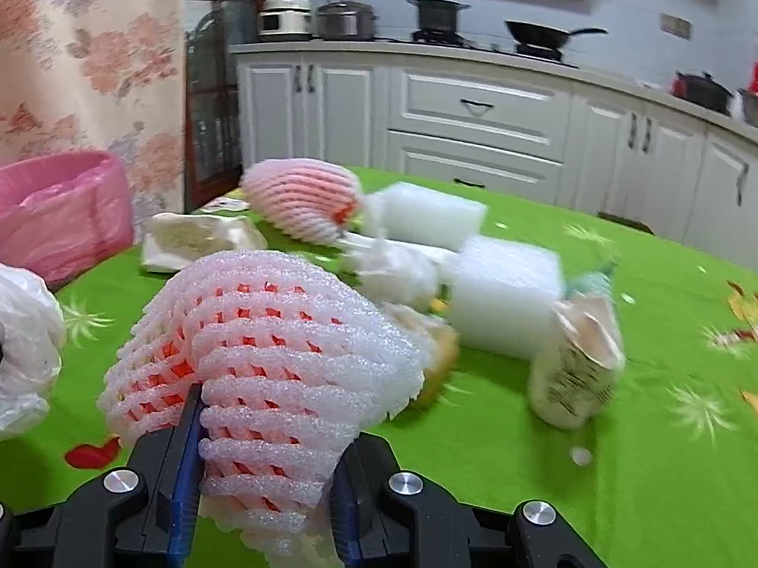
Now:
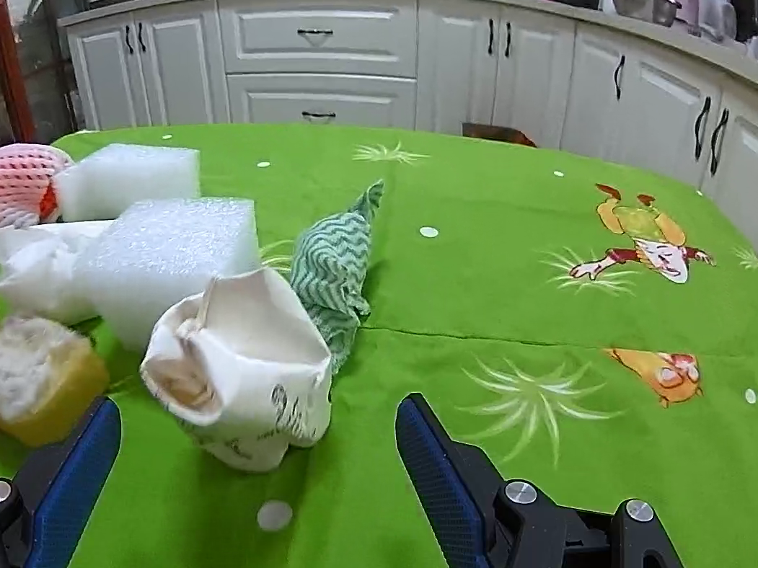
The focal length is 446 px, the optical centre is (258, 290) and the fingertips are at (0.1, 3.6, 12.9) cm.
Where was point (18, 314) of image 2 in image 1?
[385, 299]
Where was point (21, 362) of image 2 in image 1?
[407, 334]
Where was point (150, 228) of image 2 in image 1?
[490, 257]
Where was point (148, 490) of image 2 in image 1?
[503, 436]
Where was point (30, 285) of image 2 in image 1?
[400, 279]
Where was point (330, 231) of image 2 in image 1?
[594, 283]
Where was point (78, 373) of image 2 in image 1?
[451, 351]
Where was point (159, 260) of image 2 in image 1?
[506, 280]
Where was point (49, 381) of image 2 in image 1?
[435, 351]
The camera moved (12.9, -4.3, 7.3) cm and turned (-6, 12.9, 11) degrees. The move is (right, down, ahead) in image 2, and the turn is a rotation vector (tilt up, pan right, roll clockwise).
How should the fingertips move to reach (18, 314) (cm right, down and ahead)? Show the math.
Match in image 1: (385, 299)
Lens distortion: too large to triangulate
Depth by eye ≈ 19.3 cm
Right of the camera ≈ -11.6 cm
Down from the camera ≈ 1.2 cm
Offset = (right, down, depth) - fingertips = (-11.6, 1.2, 19.3) - (0.1, 3.6, 12.9) = (-11.7, -2.4, 6.4) cm
Would closing now pinch that exact spot? no
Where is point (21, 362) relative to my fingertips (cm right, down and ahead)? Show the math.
Match in image 1: (407, 334)
Lens distortion: too large to triangulate
Depth by eye ≈ 16.9 cm
Right of the camera ≈ -10.1 cm
Down from the camera ≈ 3.1 cm
Offset = (right, down, depth) - fingertips = (-10.1, 3.1, 16.9) - (0.1, 3.6, 12.9) = (-10.2, -0.5, 4.0) cm
Would closing now pinch that exact spot? no
